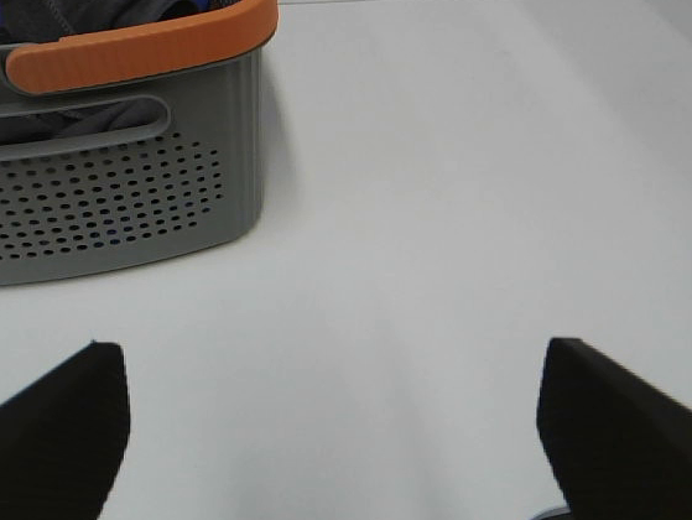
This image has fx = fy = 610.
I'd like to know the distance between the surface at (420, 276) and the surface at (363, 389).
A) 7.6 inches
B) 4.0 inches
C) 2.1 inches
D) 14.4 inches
B
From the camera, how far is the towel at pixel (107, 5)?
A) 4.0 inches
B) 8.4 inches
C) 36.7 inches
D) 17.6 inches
D
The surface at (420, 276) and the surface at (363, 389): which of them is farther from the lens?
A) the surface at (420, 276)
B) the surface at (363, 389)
A
